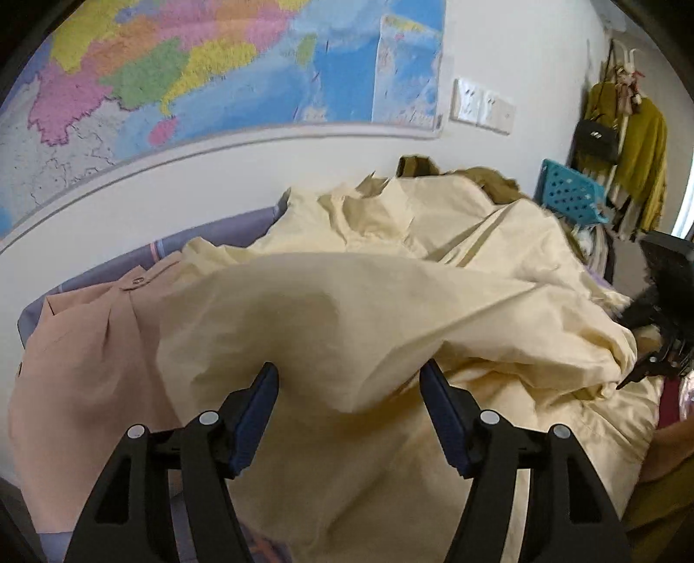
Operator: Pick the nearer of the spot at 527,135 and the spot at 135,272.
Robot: The spot at 135,272
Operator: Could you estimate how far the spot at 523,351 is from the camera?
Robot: Approximately 10.4 centimetres
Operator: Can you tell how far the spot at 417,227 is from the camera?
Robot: Approximately 31.4 centimetres
